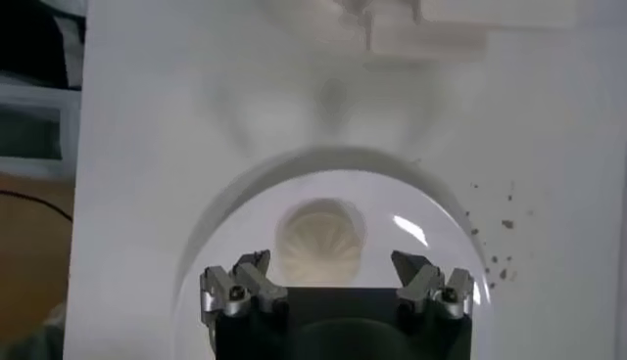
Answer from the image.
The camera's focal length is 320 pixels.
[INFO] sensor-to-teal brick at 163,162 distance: No teal brick in view.
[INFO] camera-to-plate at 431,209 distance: 320 mm.
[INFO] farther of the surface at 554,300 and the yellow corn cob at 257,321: Not in frame.
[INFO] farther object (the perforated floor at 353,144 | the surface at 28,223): No perforated floor in this image.
